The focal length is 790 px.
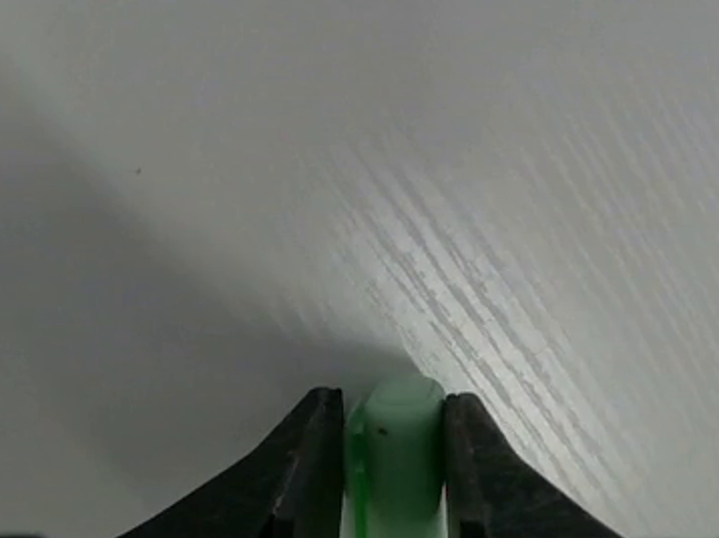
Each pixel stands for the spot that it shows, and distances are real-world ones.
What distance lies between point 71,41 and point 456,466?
89mm

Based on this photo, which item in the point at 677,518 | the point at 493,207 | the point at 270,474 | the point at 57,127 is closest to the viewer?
the point at 270,474

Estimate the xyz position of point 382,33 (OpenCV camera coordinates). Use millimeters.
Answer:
(4, -42, 142)

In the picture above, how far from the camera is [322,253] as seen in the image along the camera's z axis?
0.474 feet

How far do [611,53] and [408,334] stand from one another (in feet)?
0.224

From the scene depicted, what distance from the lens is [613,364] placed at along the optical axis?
164 millimetres

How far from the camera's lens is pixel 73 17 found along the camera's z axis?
0.425 feet

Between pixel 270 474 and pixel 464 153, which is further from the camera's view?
pixel 464 153

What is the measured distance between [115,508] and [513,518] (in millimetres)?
85

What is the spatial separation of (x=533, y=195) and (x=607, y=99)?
25 millimetres

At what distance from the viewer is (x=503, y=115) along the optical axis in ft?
0.492

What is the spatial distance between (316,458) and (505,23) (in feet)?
0.286

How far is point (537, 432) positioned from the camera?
161 millimetres

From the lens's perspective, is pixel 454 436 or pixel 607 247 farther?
pixel 607 247

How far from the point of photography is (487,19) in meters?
0.147

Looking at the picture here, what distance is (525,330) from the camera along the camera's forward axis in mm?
157

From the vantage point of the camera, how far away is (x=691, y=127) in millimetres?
161

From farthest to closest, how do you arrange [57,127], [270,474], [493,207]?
1. [493,207]
2. [57,127]
3. [270,474]

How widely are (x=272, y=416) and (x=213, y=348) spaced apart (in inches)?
0.66

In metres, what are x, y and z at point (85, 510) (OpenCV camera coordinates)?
(-0.048, 0.043, 0.139)

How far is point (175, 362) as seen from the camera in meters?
0.140

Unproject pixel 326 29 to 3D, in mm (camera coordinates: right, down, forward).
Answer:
(-5, -41, 140)
